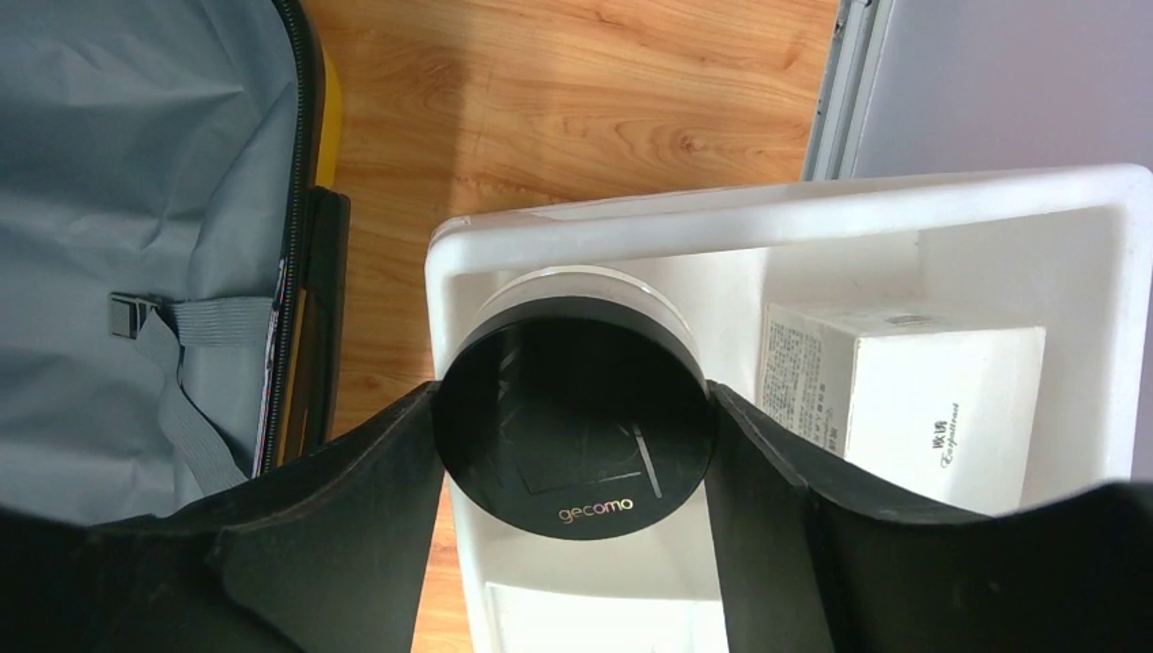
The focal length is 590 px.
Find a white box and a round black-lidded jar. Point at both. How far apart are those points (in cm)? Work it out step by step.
White box: pixel (906, 395), depth ≈ 15.1 cm
Round black-lidded jar: pixel (570, 414), depth ≈ 12.5 cm
Difference across the image ≈ 8.7 cm
Depth difference = 15.1 − 12.5 = 2.6 cm
Straight-line distance = √(difference across the image² + depth difference²) = √(8.7² + 2.6²) = 9.1 cm
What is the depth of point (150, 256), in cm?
30.6
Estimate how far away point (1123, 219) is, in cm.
13.1
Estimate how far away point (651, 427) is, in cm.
12.5
